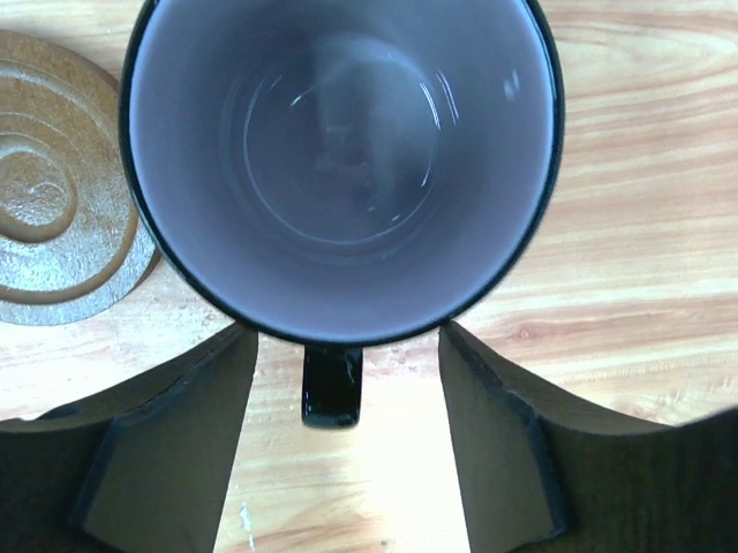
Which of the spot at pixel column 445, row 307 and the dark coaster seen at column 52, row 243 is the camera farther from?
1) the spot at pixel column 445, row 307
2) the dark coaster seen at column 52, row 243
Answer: 2
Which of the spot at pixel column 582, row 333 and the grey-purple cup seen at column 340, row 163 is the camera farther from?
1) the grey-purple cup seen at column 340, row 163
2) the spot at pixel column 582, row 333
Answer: 2
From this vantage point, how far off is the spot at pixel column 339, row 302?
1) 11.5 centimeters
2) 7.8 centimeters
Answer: 1
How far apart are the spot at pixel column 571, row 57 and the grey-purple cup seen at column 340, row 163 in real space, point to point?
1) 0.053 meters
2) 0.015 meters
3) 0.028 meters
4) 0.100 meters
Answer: 4
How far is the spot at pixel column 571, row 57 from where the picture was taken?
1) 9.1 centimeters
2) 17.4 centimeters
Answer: 2
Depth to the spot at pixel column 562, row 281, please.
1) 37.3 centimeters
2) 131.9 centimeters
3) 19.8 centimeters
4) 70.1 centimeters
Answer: 3
